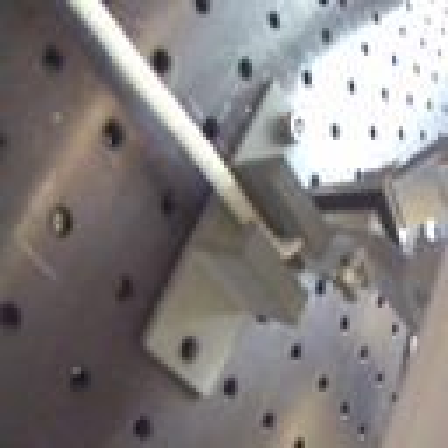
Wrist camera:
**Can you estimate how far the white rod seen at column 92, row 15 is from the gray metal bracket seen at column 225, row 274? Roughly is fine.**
70 mm

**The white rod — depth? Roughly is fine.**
92 mm

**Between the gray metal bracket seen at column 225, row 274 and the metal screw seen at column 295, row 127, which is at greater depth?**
The metal screw

